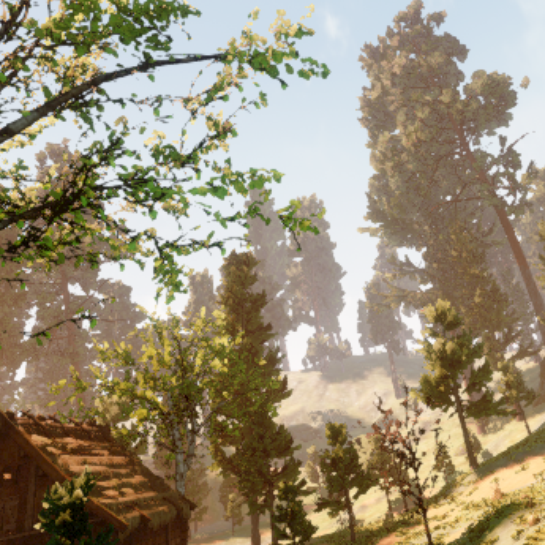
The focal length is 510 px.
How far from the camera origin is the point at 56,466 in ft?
69.9

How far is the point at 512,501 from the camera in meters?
19.0

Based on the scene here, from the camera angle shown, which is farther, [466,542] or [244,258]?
[244,258]

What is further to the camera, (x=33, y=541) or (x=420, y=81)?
(x=420, y=81)

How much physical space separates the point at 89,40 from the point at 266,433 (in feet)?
89.4

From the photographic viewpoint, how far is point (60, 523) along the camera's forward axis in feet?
26.8

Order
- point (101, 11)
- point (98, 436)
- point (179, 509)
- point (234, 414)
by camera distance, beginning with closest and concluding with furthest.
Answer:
point (101, 11) → point (179, 509) → point (98, 436) → point (234, 414)

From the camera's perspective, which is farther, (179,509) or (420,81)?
(420,81)

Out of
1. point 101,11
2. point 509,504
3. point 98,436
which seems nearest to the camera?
point 101,11

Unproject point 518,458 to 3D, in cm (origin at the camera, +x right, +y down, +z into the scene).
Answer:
(1498, 1120, 2931)

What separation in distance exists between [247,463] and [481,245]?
170ft

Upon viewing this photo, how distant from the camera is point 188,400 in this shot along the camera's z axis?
2879cm

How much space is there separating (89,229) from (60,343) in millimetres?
70358

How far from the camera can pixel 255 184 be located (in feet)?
33.1

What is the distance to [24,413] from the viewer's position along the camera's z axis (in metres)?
23.5

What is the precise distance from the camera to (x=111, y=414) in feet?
156

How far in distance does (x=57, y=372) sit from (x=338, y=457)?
59.4m

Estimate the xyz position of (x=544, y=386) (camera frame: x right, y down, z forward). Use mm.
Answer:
(32253, 13429, 56192)

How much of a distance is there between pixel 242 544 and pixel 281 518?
28.9m

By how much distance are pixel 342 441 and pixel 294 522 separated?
8091 millimetres

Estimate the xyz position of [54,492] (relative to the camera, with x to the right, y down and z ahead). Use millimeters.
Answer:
(-3166, 3274, 8783)

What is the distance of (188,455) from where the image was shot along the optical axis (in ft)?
103

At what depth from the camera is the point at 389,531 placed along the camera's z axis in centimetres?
2663
